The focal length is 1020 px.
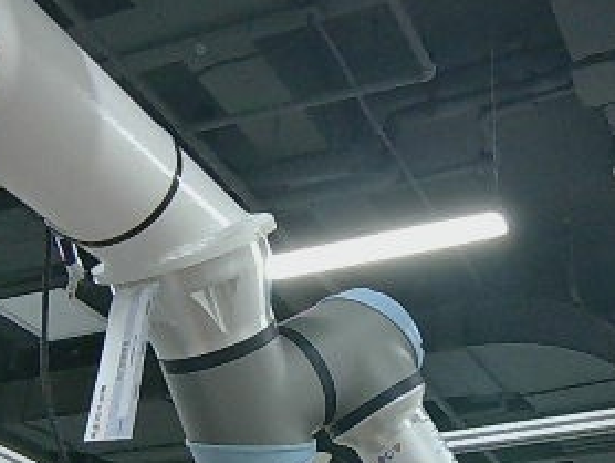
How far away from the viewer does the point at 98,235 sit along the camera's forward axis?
87.0 centimetres

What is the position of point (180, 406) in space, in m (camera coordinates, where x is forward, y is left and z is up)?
(0.969, 0.119, -0.164)

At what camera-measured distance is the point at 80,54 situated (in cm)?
82.8

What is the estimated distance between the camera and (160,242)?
35.01 inches

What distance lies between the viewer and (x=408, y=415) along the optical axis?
1056 millimetres

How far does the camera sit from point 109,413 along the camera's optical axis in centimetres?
85.8

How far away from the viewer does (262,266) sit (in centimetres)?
97.0

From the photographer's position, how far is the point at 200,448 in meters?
0.961

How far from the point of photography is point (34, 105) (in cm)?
77.0

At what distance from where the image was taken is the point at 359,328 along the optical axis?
1041 mm
